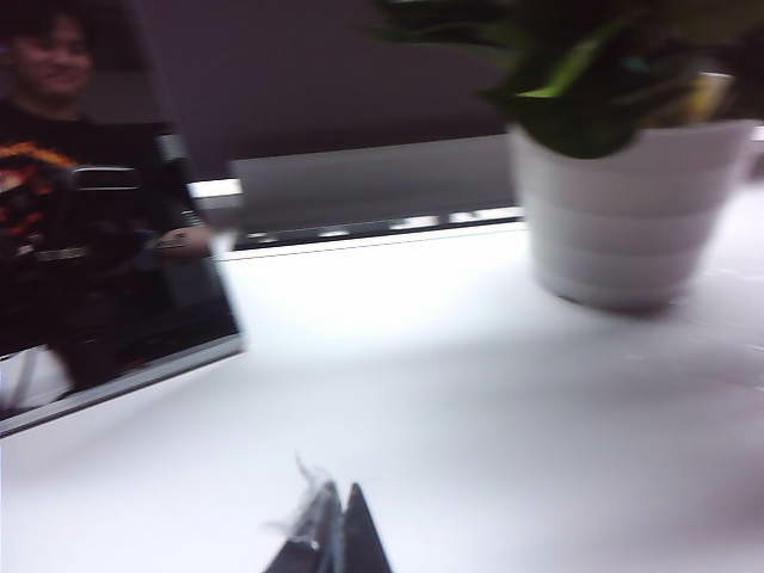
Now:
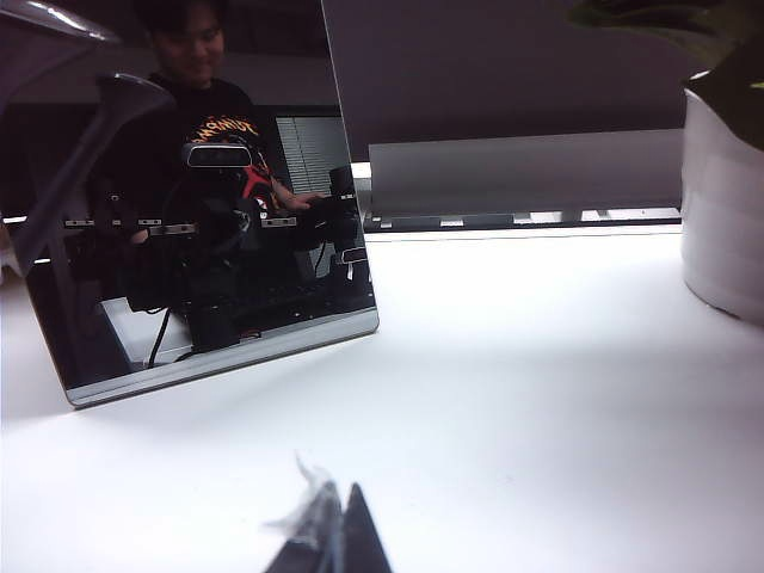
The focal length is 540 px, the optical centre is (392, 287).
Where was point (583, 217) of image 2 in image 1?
[451, 220]
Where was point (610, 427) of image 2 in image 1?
[466, 415]
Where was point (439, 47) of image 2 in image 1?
[299, 63]
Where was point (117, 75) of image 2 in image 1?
out of view
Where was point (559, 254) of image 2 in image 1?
[427, 257]
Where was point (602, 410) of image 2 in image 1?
[459, 400]
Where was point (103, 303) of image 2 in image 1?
out of view
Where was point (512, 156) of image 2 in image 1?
[381, 166]
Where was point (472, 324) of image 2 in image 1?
[344, 331]
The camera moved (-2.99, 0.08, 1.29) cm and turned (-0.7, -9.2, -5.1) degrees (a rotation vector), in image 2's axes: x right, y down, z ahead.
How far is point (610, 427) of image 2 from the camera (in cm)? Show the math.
In image 1: (466, 415)
Lens distortion: small
Without the rotation = (466, 415) rotated by (0.7, 9.2, 5.1) degrees = (545, 422)
Parallax in x = 545 - 610 = -65 px
Pixels from centre = 545 - 392 = 153 px
Depth = (focal length × move right - pixels from centre × move ahead) / parallax = (540 × (-2.99) - 153 × 1.29) / (-65) = (-1614.6 - 197.37) / (-65) = -1811.97 / (-65) = 27.9 cm
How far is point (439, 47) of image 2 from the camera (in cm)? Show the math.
In image 1: (299, 63)
Lens distortion: small
Without the rotation = (299, 63) rotated by (0.7, 9.2, 5.1) degrees = (407, 54)
Parallax in x = 407 - 439 = -32 px
Pixels from centre = 407 - 392 = 15 px
Depth = (focal length × move right - pixels from centre × move ahead) / parallax = (540 × (-2.99) - 15 × 1.29) / (-32) = (-1614.6 - 19.35) / (-32) = -1633.95 / (-32) = 51.1 cm
